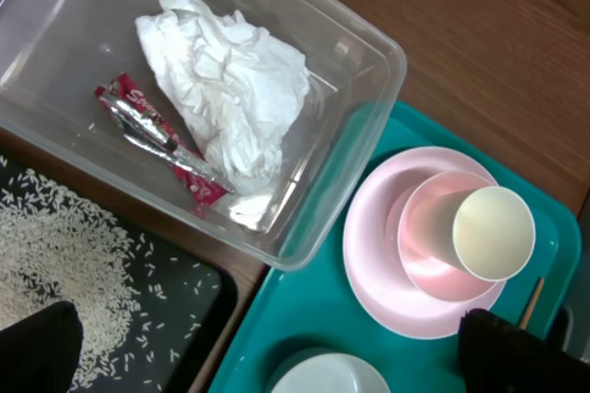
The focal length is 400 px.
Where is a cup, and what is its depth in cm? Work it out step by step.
Position in the image: (472, 230)
Endpoints: (465, 191), (478, 278)
Size in pixels = sqrt((478 - 465)^2 + (278 - 191)^2) = 88 px
Real size: about 7.0 cm
Distance from the camera = focal length * real size / size in pixels = 400 * 7.0 / 88 = 31.8 cm
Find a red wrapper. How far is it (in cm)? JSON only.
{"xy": [206, 191], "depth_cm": 34.3}
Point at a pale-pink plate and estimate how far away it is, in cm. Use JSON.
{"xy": [418, 316], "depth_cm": 39.5}
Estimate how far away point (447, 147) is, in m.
0.406
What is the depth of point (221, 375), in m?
0.355
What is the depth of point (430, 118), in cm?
41.2
